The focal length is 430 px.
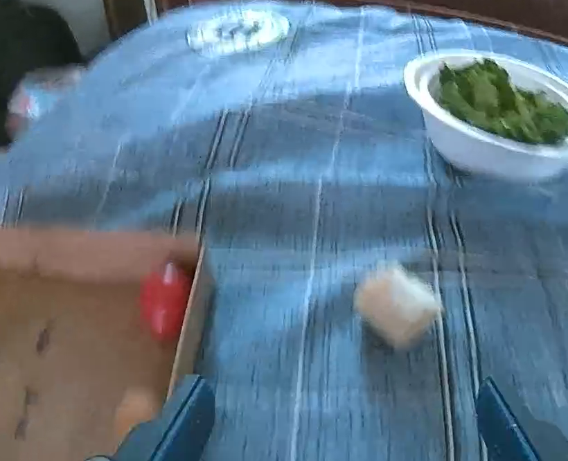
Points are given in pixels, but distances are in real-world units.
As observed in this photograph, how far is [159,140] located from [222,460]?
21.9cm

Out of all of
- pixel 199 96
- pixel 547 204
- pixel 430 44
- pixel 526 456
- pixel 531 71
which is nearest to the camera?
pixel 526 456

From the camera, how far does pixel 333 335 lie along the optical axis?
20.0 centimetres

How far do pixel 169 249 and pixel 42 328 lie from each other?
0.093 metres

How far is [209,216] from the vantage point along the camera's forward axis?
25.9 cm

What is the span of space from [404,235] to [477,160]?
7.2 centimetres

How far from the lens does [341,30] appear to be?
1.516 feet

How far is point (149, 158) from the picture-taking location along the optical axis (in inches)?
11.50

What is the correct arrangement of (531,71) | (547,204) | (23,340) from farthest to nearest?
(531,71)
(547,204)
(23,340)

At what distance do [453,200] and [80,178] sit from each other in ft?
0.832

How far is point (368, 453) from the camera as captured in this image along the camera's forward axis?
158 millimetres

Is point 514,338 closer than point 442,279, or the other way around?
point 514,338

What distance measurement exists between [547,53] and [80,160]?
0.505m

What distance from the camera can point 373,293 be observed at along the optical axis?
0.189 m

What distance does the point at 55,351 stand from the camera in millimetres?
201

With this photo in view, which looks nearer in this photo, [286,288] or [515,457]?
[515,457]

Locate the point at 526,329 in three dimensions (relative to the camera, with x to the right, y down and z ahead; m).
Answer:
(0.122, 0.049, 0.188)

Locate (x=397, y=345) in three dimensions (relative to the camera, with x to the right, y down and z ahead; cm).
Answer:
(5.0, 5.1, 18.0)

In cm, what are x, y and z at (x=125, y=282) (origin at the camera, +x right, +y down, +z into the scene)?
(-9.0, 2.8, 22.9)

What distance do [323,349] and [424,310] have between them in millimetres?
52

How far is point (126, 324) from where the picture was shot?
0.692 feet

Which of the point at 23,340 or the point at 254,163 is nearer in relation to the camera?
the point at 23,340

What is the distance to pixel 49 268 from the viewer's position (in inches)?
9.31
